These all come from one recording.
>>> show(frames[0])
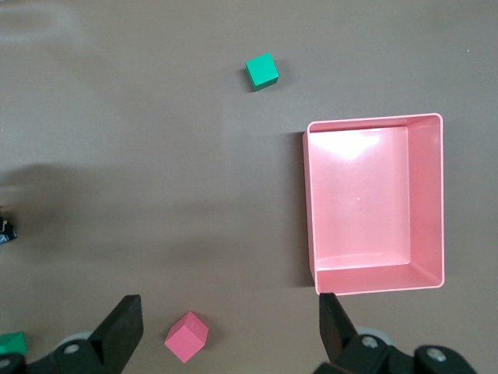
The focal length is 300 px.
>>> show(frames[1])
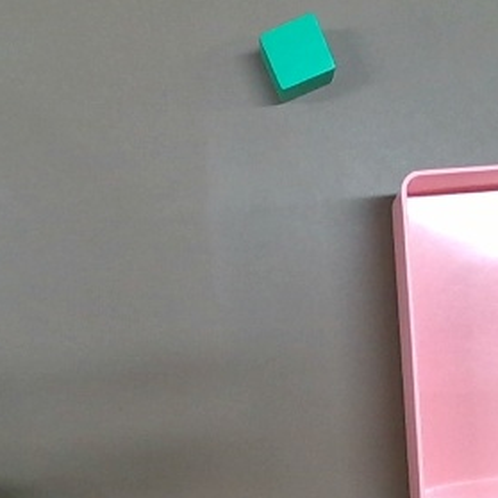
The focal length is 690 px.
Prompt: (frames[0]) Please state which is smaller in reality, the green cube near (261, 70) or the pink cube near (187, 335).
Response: green cube

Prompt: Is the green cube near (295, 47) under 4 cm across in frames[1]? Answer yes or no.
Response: No.

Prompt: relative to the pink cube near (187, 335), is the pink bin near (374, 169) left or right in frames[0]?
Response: right

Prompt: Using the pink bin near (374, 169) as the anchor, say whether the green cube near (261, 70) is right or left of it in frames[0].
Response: left

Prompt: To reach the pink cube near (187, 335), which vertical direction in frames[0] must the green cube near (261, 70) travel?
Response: down

